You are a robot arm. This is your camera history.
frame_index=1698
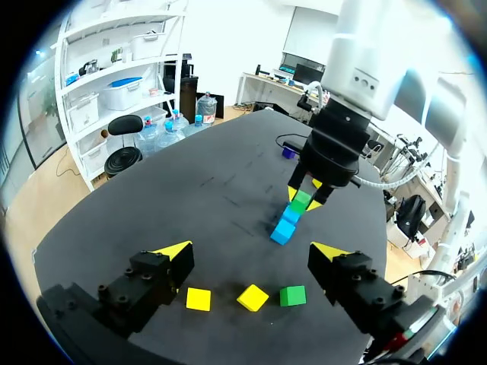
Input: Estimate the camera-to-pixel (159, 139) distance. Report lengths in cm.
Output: 106.6 cm
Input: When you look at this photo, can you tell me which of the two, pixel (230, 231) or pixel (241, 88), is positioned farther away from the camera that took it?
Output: Pixel (241, 88)
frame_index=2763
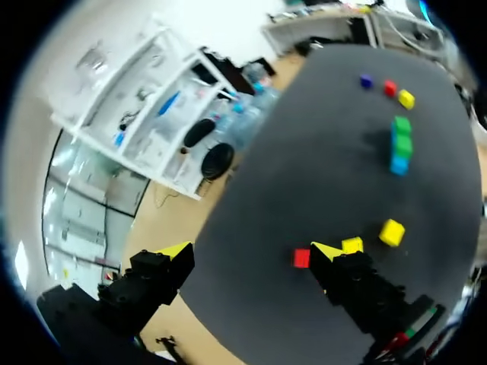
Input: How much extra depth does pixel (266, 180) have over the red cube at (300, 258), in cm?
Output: 13.5 cm
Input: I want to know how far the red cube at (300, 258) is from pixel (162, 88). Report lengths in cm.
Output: 145.0 cm
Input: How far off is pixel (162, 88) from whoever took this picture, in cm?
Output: 100.2 cm
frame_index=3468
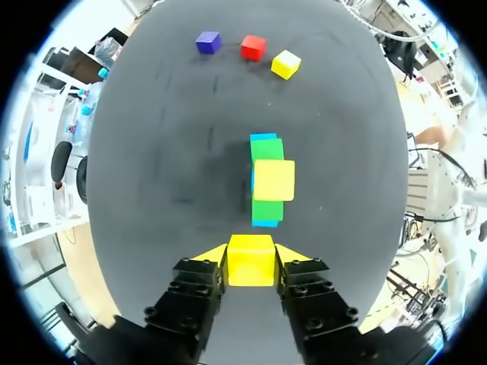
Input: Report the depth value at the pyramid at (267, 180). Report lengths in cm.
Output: 12.0 cm
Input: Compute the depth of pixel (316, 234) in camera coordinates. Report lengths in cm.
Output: 21.3 cm
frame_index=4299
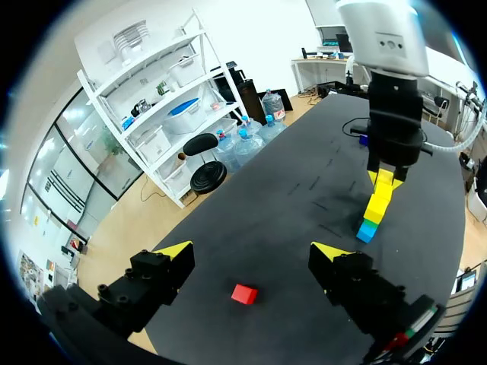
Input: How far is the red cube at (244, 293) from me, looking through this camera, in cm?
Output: 22.4 cm
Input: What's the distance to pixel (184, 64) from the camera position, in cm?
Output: 97.3 cm
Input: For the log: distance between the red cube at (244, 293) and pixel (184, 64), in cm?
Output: 151.8 cm
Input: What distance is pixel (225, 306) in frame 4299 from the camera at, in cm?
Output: 23.8 cm
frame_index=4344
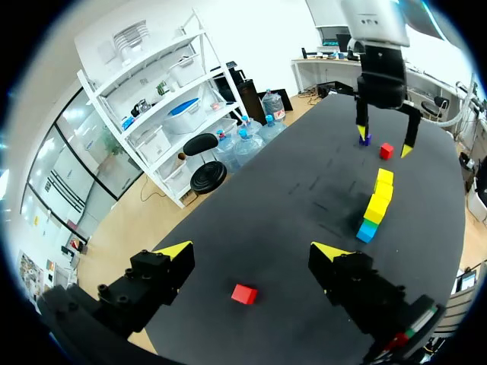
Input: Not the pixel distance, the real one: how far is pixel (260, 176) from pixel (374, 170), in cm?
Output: 31.0 cm
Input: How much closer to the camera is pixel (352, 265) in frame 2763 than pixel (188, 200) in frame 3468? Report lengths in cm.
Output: 14.9 cm
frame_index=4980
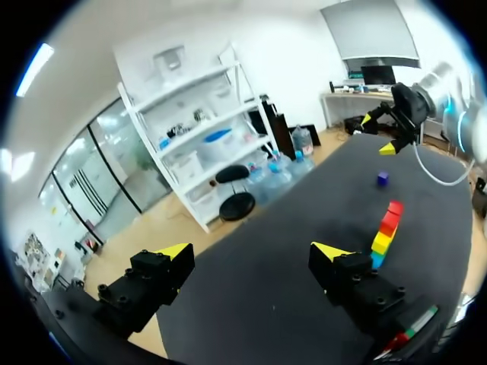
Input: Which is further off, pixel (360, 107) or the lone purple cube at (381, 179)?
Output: Pixel (360, 107)
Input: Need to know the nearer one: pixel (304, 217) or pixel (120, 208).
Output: Pixel (304, 217)
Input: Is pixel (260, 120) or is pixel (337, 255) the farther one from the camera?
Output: Pixel (260, 120)
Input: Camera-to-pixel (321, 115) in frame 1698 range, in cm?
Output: 16.2 cm
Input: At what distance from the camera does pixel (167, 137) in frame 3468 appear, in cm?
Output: 20.6 cm
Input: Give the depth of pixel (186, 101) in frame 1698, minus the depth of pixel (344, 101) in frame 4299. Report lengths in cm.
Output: 104.1 cm
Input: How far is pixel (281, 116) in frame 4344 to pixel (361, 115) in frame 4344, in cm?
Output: 198.3 cm
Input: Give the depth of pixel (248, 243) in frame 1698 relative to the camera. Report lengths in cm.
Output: 26.6 cm
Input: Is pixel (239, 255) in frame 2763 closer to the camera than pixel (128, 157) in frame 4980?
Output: Yes
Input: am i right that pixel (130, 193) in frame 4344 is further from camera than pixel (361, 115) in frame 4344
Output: Yes
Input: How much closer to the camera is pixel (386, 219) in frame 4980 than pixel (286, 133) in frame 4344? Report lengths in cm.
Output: 32.4 cm
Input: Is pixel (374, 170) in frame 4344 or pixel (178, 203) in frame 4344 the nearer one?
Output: Pixel (374, 170) in frame 4344
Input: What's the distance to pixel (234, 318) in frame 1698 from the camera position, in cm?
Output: 17.1 cm
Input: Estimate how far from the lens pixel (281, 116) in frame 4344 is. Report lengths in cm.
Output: 202.3 cm
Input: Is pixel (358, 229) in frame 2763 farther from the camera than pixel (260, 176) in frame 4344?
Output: No
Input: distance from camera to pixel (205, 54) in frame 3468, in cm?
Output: 19.9 cm
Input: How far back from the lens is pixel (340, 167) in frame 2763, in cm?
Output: 28.2 cm
